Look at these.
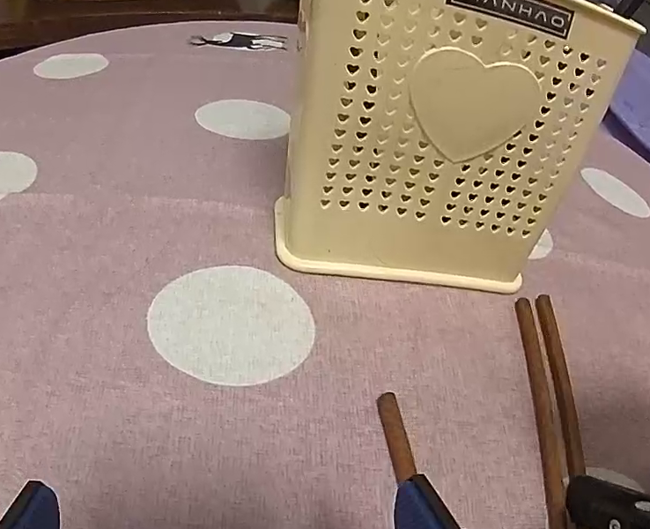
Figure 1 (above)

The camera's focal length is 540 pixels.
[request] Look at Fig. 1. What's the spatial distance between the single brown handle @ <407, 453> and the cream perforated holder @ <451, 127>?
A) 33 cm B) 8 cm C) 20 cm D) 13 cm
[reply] D) 13 cm
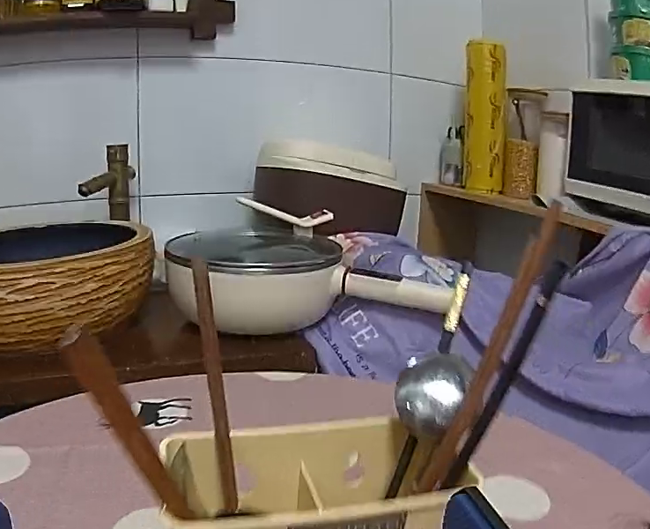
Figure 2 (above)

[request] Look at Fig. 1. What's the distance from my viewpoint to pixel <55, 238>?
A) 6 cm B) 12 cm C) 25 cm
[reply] C) 25 cm
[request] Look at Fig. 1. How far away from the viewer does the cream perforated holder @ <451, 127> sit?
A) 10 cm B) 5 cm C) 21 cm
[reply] C) 21 cm
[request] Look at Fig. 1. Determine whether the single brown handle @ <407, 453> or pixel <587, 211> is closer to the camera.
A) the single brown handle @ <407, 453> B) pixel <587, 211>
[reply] A) the single brown handle @ <407, 453>
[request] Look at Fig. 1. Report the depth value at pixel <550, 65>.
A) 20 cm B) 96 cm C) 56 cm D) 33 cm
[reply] A) 20 cm
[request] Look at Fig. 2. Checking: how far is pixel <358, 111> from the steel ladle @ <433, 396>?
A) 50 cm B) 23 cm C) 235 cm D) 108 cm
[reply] D) 108 cm
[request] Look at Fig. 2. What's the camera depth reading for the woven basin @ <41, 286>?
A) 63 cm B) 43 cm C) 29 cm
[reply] A) 63 cm
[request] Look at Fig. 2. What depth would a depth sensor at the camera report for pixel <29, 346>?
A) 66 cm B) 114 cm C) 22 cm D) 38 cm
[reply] A) 66 cm
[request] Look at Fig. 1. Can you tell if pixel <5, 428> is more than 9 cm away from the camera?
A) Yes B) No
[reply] A) Yes
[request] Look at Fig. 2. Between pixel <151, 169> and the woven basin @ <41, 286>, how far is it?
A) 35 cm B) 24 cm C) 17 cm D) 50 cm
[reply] D) 50 cm
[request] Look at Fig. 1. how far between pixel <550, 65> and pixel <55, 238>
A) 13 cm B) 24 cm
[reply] B) 24 cm
